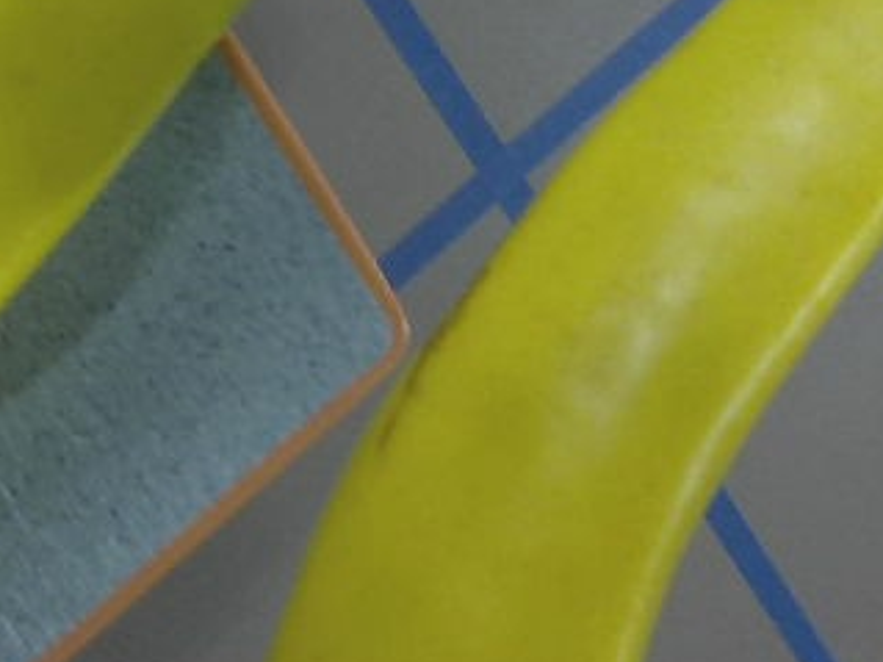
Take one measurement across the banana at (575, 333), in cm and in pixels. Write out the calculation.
Physical size ≈ 2.9 cm
Opposite edges: (478, 281), (749, 427)
Size in pixels = √((749 - 478)² + (427 - 281)²) = 308 px
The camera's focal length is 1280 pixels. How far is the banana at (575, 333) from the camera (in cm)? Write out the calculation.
Depth = focal length × physical size / size in pixels = 1280 × 2.9 / 308 = 12.1 cm
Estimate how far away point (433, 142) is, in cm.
32.9
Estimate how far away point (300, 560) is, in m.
0.327
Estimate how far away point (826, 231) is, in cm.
12.5
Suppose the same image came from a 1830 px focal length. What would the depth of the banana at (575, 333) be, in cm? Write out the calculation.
Depth = focal length × physical size / size in pixels = 1830 × 2.9 / 308 = 17.2 cm
